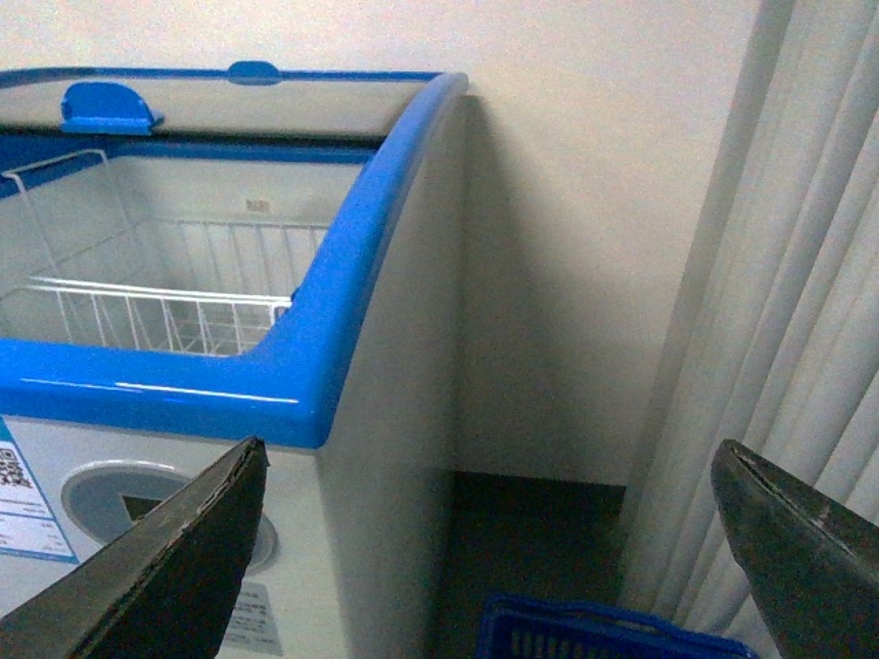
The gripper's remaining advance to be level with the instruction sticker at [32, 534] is 12.0 centimetres.
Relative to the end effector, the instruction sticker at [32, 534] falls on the left.
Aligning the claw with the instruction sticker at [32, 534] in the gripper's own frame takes 22.5 centimetres left and 16.6 centimetres down.
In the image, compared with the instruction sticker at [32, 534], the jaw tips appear higher.
